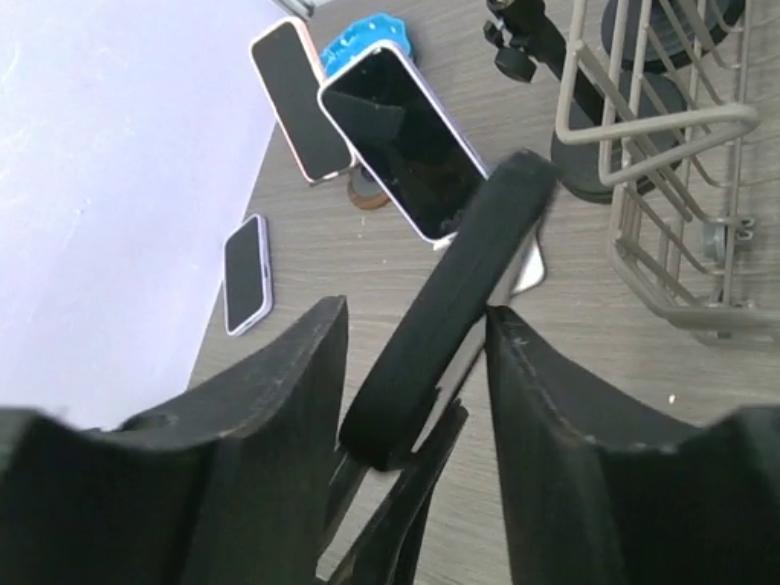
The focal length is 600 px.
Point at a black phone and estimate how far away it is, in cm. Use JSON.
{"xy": [286, 55], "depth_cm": 55.8}
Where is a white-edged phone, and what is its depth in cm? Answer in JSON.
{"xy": [248, 287], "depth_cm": 71.0}
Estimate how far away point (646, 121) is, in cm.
18.7
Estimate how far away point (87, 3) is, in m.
0.722
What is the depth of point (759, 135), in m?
0.400
